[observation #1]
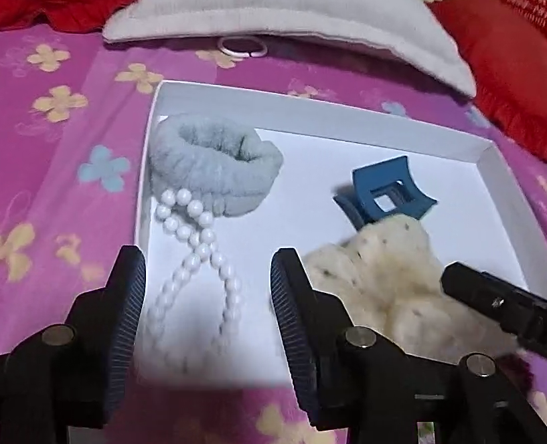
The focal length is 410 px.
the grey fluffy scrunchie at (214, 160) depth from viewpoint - 237 millimeters
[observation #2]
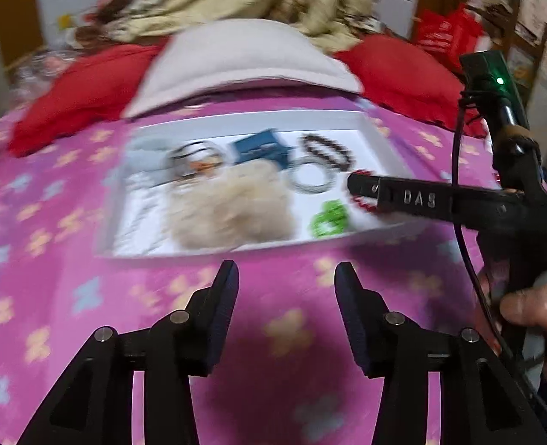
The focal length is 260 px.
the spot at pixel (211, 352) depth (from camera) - 75 millimeters
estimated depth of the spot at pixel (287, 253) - 243 millimeters
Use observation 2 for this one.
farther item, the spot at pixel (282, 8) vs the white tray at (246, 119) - the spot at pixel (282, 8)
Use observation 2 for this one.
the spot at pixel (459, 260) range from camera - 244 millimeters
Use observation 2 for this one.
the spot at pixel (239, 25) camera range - 423 millimeters
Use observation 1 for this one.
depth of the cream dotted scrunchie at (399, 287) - 232 millimeters
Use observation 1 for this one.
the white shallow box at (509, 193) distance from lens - 362 millimeters
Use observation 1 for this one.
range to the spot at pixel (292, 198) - 296 millimeters
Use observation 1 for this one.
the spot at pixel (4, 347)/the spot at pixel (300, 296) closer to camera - the spot at pixel (300, 296)
